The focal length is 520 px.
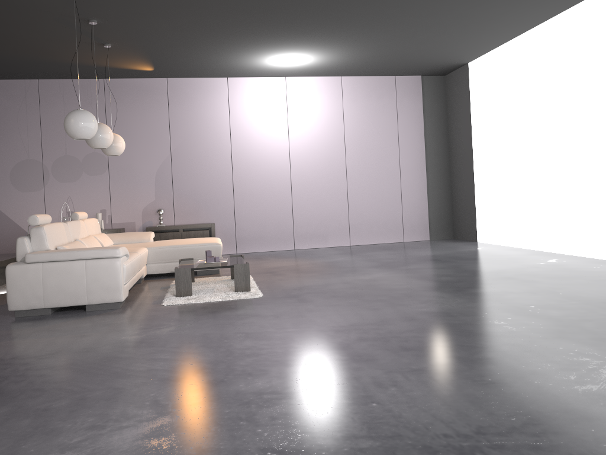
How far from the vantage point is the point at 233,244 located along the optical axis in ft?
29.2

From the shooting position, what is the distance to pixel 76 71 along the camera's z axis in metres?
8.04

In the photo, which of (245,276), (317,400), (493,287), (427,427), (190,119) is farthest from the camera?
(190,119)

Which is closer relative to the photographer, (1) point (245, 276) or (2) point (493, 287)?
(2) point (493, 287)

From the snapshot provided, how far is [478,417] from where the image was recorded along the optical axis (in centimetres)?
201

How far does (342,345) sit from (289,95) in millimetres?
6599

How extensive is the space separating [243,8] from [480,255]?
4.31 meters

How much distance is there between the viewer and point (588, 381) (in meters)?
2.31

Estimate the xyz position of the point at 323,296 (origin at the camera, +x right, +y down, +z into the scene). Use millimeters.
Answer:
(181, 840, 4644)

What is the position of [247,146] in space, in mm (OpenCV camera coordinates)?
(-956, -948, 8961)

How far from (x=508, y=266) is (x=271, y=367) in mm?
3989

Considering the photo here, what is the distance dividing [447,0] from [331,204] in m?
4.21

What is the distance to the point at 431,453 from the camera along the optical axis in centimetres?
175

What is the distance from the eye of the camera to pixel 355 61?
828 centimetres

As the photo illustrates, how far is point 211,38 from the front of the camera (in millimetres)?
6775

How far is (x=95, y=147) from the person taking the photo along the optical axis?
5.85 metres

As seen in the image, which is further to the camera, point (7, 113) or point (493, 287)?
point (7, 113)

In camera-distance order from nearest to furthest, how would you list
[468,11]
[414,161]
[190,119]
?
[468,11] → [190,119] → [414,161]

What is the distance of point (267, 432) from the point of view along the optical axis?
1.97m

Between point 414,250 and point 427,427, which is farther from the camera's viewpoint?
point 414,250

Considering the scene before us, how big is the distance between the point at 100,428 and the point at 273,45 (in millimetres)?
5987

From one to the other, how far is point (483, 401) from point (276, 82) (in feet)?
24.9

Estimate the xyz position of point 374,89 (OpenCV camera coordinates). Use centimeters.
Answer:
(127, -200, 937)
